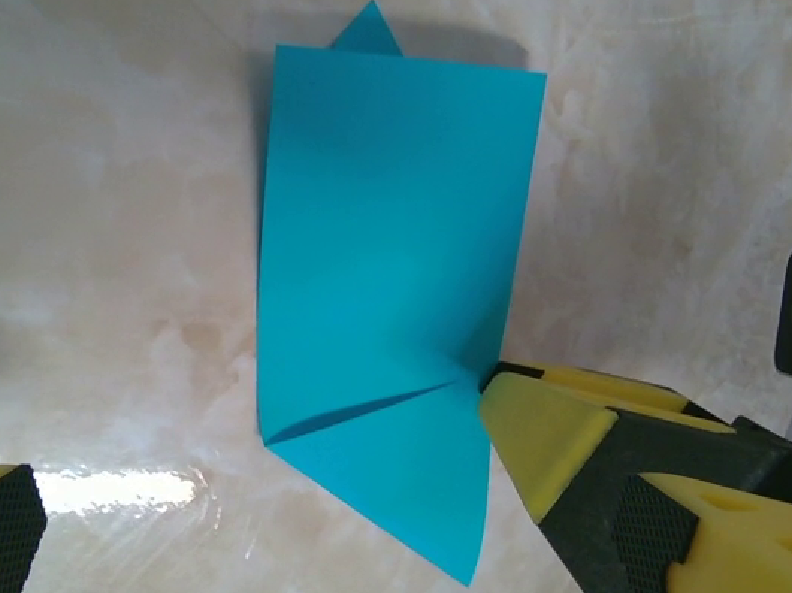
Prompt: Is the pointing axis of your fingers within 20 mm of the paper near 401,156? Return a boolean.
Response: false

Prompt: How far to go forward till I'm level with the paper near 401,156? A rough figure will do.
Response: The paper near 401,156 is 87 mm ahead.

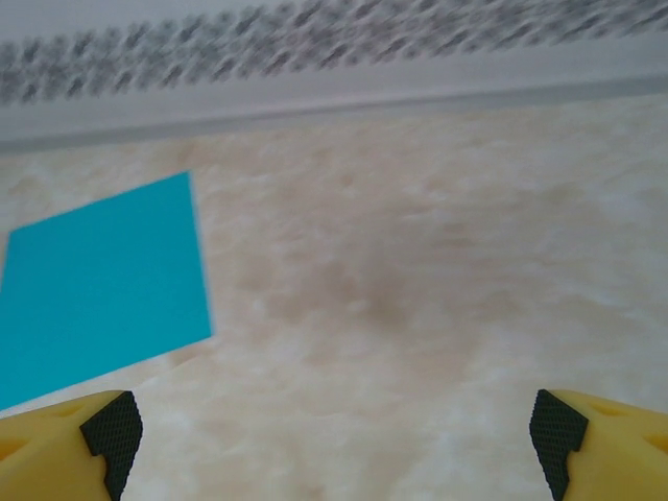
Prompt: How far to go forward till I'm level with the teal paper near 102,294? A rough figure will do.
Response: The teal paper near 102,294 is 244 mm ahead.

